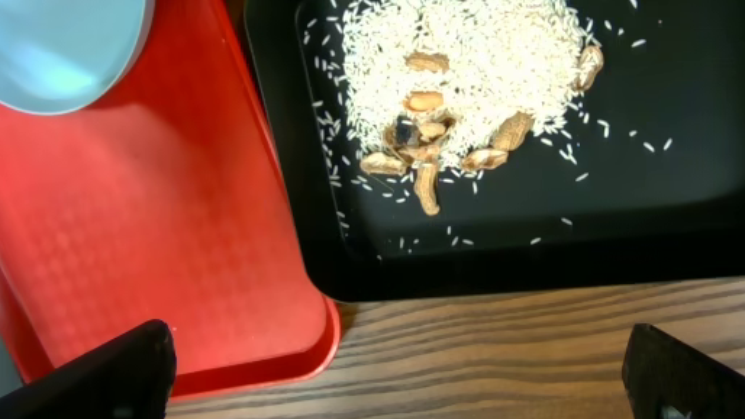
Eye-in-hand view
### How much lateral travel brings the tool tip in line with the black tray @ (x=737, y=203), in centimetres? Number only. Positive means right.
17.7

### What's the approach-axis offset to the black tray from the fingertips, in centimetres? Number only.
14.5

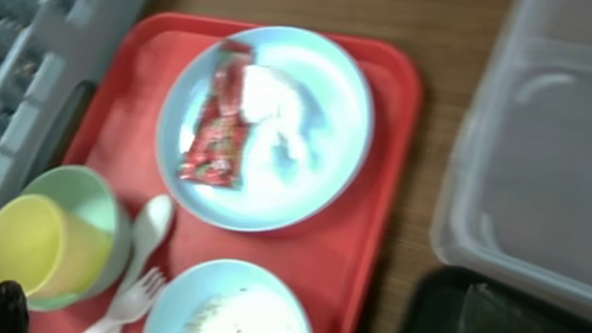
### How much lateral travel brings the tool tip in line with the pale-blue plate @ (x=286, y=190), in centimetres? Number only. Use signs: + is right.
3.3

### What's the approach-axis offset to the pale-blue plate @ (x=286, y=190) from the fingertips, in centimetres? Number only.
24.4

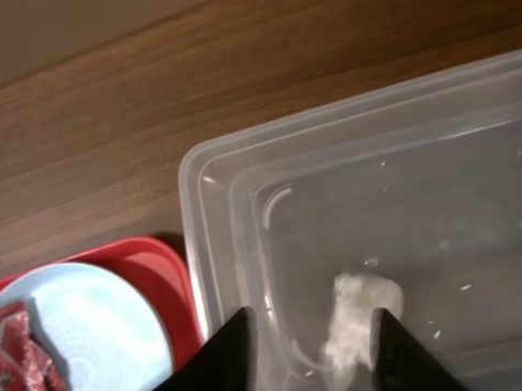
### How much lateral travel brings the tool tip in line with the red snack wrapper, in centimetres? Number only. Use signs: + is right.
-23.4

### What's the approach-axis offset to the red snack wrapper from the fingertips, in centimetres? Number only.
12.5

